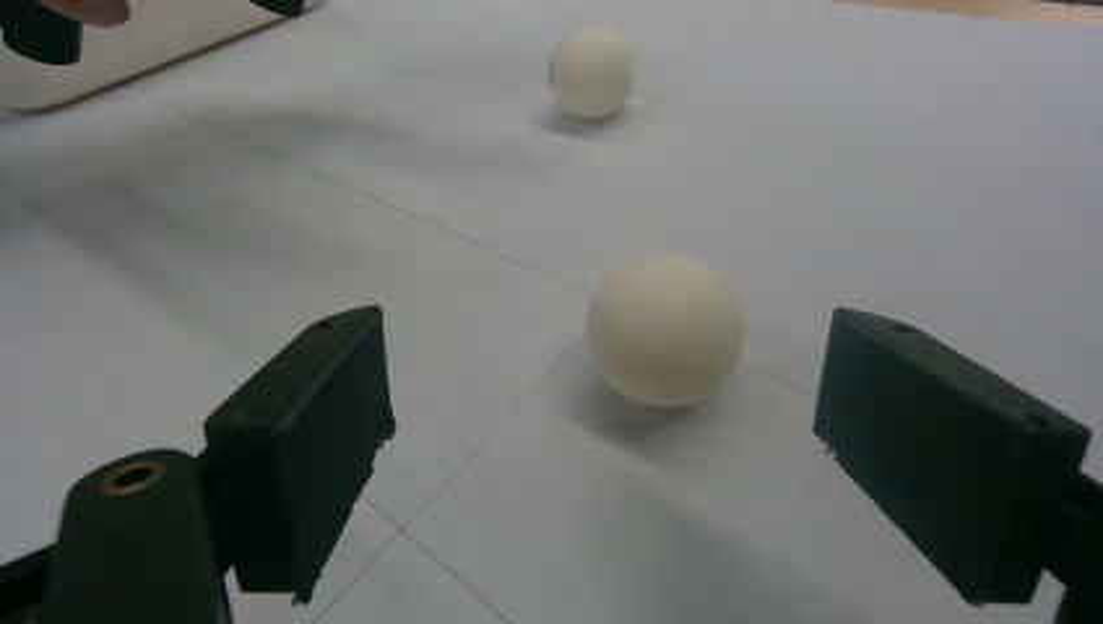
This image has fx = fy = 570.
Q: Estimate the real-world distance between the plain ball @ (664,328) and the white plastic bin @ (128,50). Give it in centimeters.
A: 40.8
